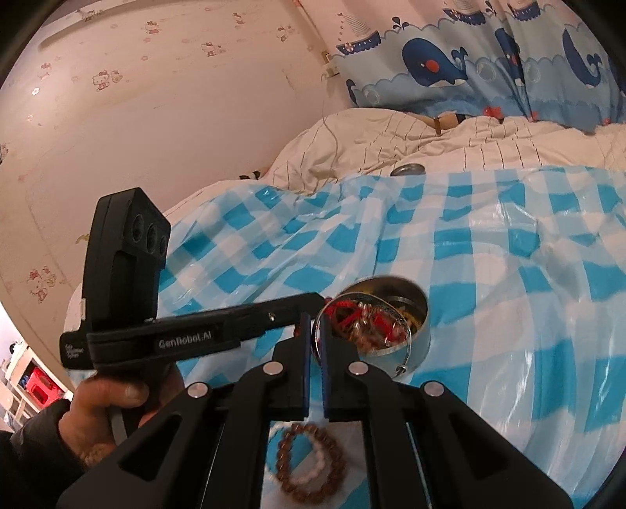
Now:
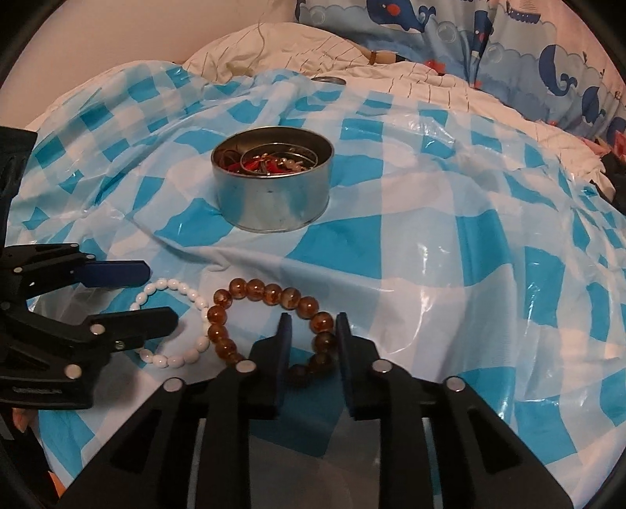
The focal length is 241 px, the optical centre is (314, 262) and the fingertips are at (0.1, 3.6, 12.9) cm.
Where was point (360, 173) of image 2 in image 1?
[456, 306]
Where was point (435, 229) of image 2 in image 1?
[515, 372]
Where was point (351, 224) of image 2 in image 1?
[448, 373]
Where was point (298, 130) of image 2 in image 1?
[397, 278]
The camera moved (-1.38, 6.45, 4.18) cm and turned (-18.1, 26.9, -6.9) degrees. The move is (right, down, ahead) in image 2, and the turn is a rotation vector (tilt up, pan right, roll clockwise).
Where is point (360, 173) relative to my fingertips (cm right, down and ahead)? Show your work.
Same point in image 1: (456, 306)
Lens distortion: too large to triangulate
Depth by eye ≈ 21.4 cm
Right of the camera ≈ 4.4 cm
Down from the camera ≈ -8.4 cm
Offset = (right, down, depth) - fingertips = (4.4, -8.4, 21.4) - (0.1, 3.6, 12.9) = (4.3, -12.0, 8.5) cm
Would the fingertips close on that exact spot? no
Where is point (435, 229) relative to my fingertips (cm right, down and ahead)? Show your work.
Same point in image 1: (515, 372)
Lens distortion: too large to triangulate
Depth by eye ≈ 14.1 cm
Right of the camera ≈ 7.8 cm
Down from the camera ≈ -2.1 cm
Offset = (right, down, depth) - fingertips = (7.8, -2.1, 14.1) - (0.1, 3.6, 12.9) = (7.7, -5.7, 1.2) cm
Would the fingertips close on that exact spot? no
